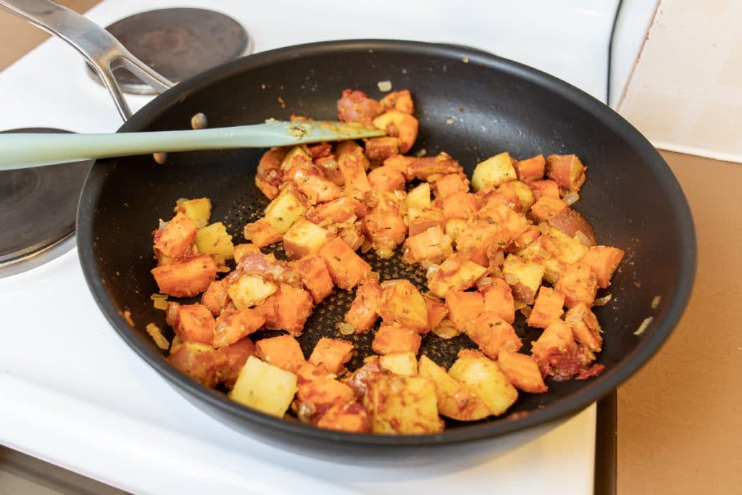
How wide does the diced potato at (403, 405) measure, in centimetres? Digits only. 2.7
Tell me the distance from the viewpoint to the diced potato at (403, 405). Answer in centimetres. Digits only. 42.6
